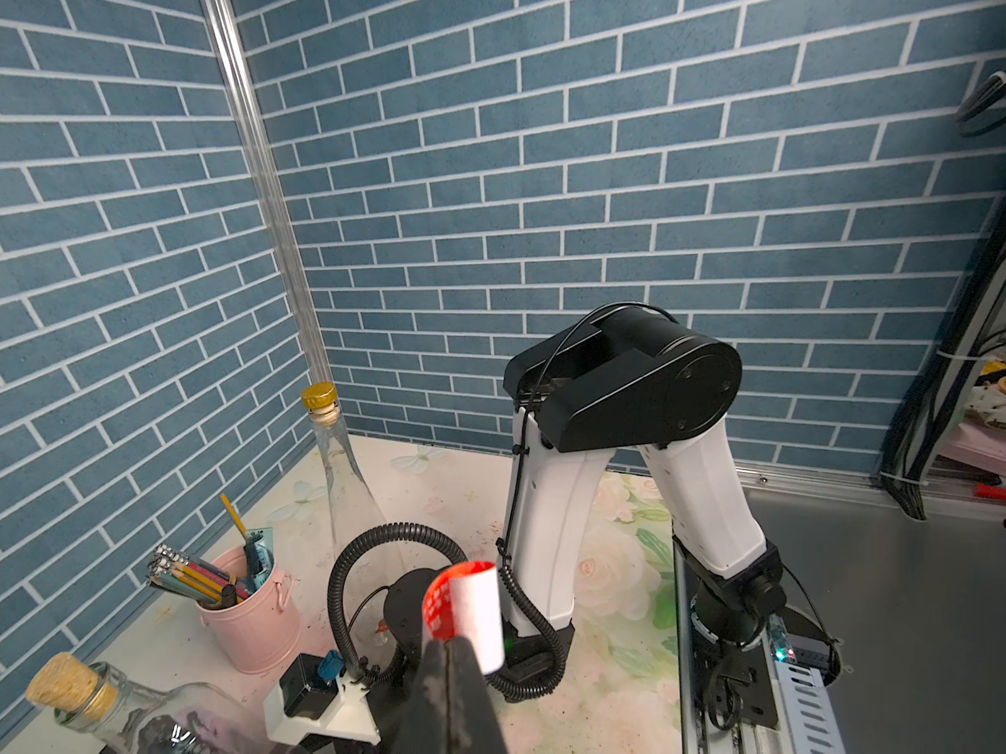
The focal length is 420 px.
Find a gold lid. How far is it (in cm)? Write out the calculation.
Position in the image: (65, 682)
Endpoints: (40, 670), (104, 713)
Apparent span = √((104 - 40)² + (713 - 670)²) = 77 px
Actual span ≈ 4.6 cm
Distance = focal length × actual span / apparent span = 420 × 4.6 / 77 = 25.1 cm
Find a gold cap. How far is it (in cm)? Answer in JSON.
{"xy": [320, 394], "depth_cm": 35.7}
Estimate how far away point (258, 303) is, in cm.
81.7
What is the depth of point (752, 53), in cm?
48.1
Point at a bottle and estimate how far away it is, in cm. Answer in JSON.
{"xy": [354, 509], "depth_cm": 41.1}
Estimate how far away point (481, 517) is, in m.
0.70
